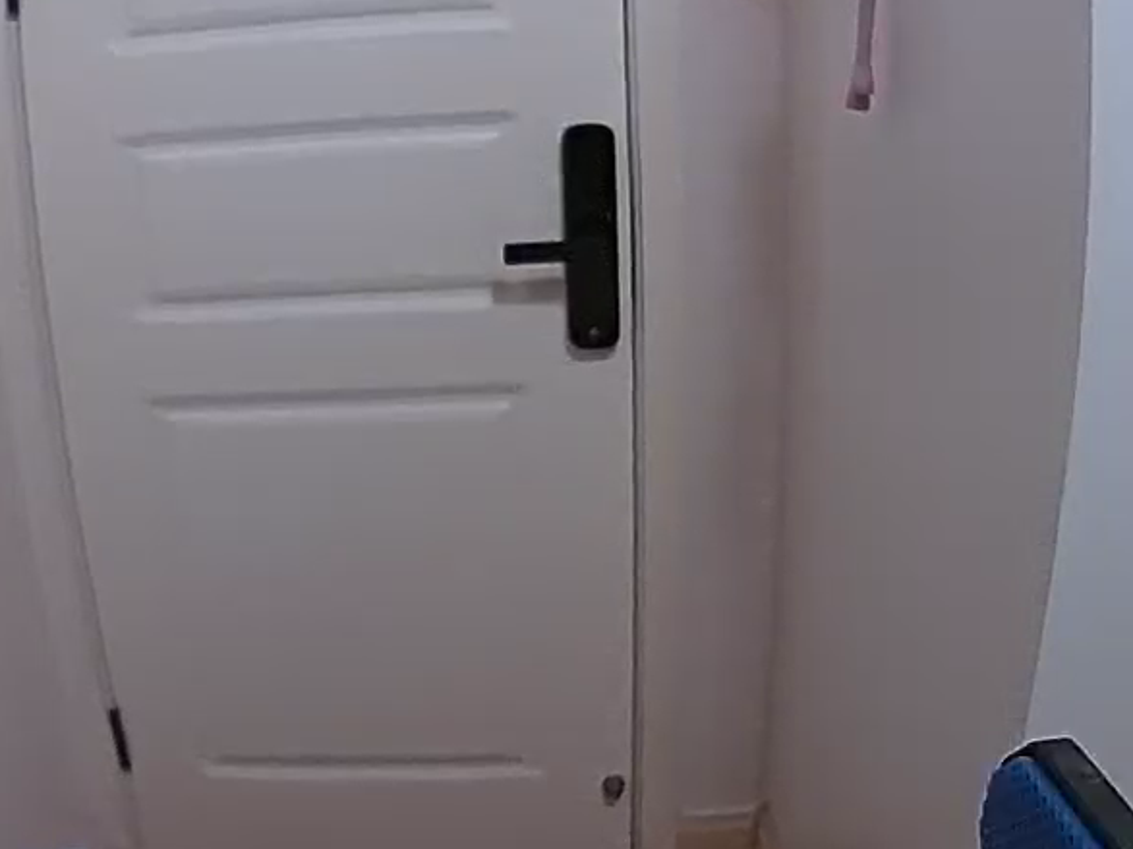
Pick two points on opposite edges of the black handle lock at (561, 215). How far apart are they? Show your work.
True span ≈ 26.7 cm
Opposite edges: (559, 138), (565, 341)
Span in the image = √((565 - 559)² + (341 - 138)²) = 203 px
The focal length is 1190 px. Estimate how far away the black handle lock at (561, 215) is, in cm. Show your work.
Depth = focal length × true span / span in the image = 1190 × 26.7 / 203 = 156.5 cm
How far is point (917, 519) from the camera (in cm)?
102.8
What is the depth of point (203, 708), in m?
1.785
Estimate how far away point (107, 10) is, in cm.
145.4
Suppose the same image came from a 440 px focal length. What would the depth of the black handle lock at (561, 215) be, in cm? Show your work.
Depth = focal length × true span / span in the image = 440 × 26.7 / 203 = 57.9 cm
